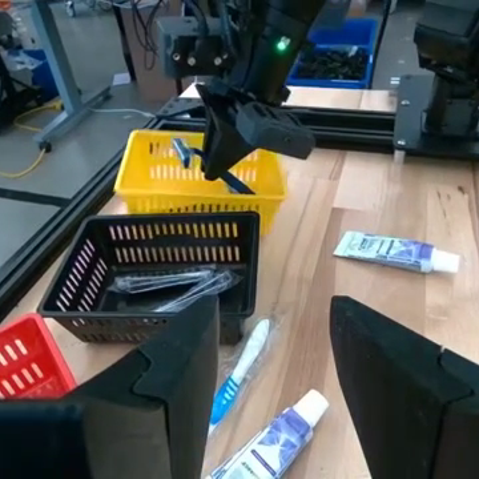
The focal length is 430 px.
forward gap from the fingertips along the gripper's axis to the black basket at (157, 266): 0.270 metres
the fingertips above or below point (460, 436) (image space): Above
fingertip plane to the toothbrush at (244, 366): 0.161 metres
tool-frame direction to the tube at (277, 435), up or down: Down
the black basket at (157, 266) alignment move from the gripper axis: Left by 0.085 metres, then down by 0.100 metres
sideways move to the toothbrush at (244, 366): Left by 0.006 metres
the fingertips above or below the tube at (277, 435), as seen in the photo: Above
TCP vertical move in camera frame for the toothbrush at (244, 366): Down
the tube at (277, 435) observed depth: 0.258 metres
